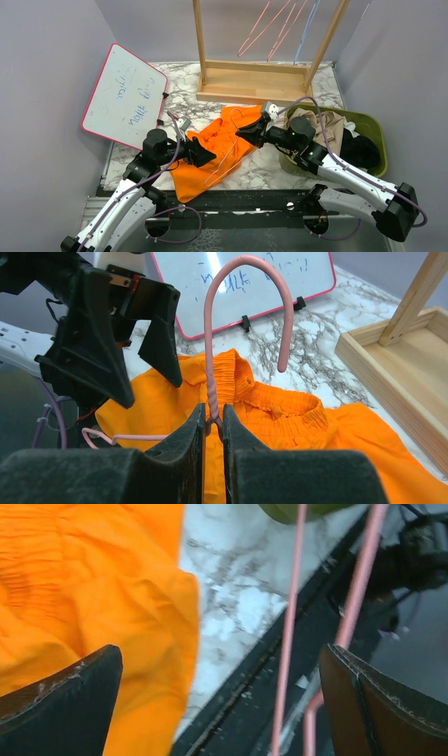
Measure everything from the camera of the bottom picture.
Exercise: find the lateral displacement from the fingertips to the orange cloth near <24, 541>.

That's 13.0 centimetres to the left.

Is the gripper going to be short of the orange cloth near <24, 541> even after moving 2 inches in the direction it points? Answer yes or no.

Yes.

